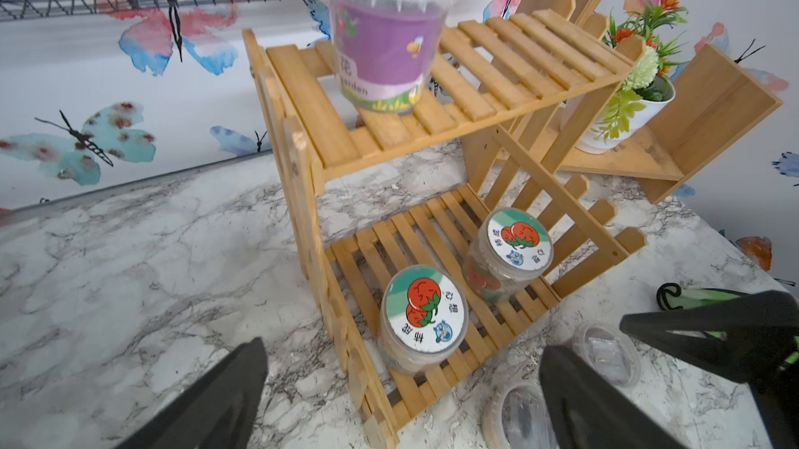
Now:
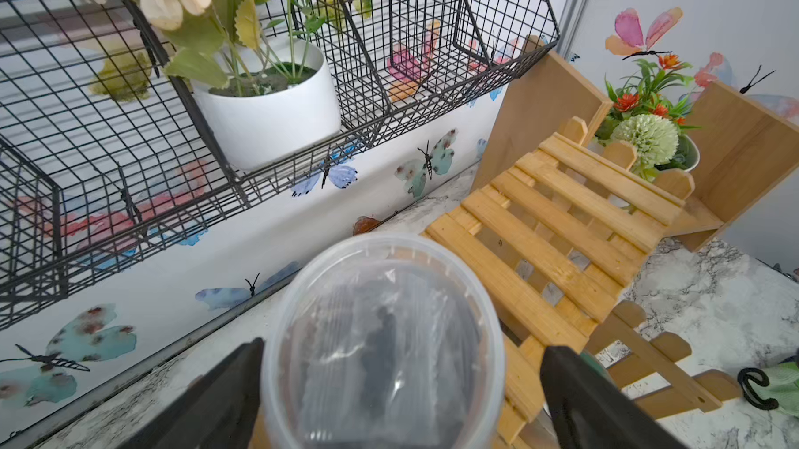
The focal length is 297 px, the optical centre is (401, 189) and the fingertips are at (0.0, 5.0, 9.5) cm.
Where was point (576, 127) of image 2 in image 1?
[566, 2]
